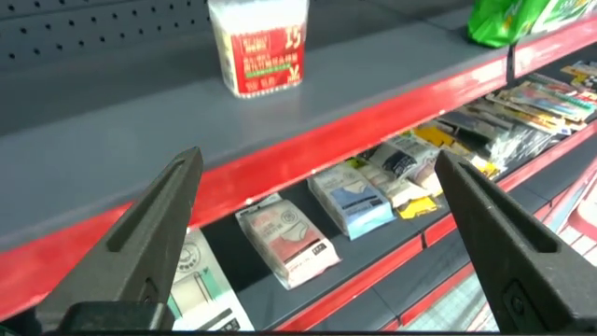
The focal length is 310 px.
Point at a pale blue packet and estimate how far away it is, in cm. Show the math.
Position in the image: (355, 203)
Endpoints: (330, 216), (370, 184)
Size in the image = √((370 - 330)² + (216 - 184)²) = 51 px
True size ≈ 12.7 cm
Depth = focal length × true size / size in the image = 310 × 12.7 / 51 = 77.2 cm
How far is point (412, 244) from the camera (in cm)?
70.1
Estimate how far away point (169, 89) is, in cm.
35.4
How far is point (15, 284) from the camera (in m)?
0.22
